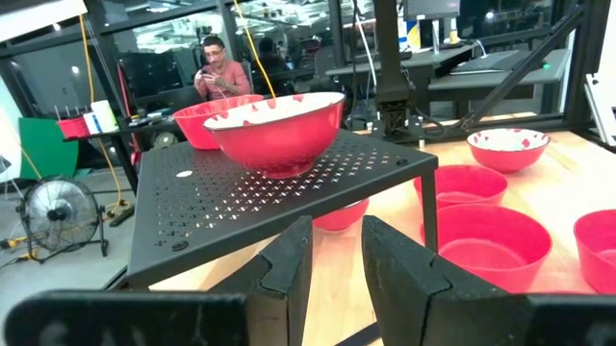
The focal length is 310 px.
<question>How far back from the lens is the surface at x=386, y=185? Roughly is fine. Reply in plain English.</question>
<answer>From the viewpoint of this photo, the surface at x=386, y=185 is 0.24 m away.</answer>
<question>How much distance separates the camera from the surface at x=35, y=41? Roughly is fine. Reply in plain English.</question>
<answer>In this image, the depth of the surface at x=35, y=41 is roughly 2.37 m.</answer>
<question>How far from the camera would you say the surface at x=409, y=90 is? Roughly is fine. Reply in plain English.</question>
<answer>The surface at x=409, y=90 has a depth from the camera of 0.66 m.</answer>
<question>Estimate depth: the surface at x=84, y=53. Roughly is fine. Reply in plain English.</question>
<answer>The surface at x=84, y=53 is at a depth of 2.38 m.</answer>
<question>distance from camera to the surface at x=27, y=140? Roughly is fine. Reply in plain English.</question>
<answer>Along the camera's viewing axis, the surface at x=27, y=140 is 1.99 m out.</answer>
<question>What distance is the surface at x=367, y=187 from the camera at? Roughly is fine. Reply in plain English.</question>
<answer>The surface at x=367, y=187 appears at a camera distance of 0.23 m.</answer>
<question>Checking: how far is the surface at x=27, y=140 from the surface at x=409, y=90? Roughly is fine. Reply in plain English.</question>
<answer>The distance separating the surface at x=27, y=140 and the surface at x=409, y=90 is roughly 2.44 m.</answer>
